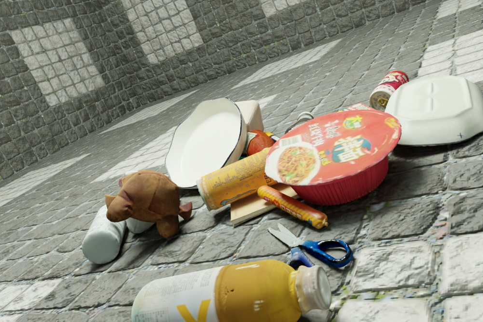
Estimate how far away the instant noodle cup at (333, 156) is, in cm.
61.9
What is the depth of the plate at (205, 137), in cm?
90.4
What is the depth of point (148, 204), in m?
0.696
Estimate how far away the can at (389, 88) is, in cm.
90.1
